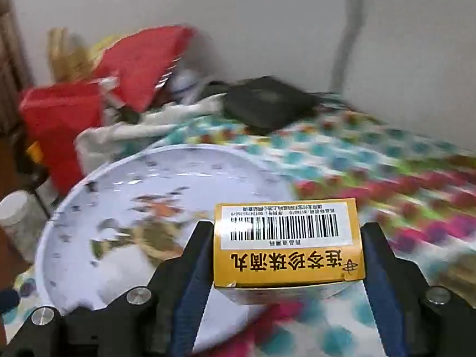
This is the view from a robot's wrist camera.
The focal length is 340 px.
length the yellow carton at (275,243) please
(in cm) Answer in JSON.
Answer:
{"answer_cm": 4.8}
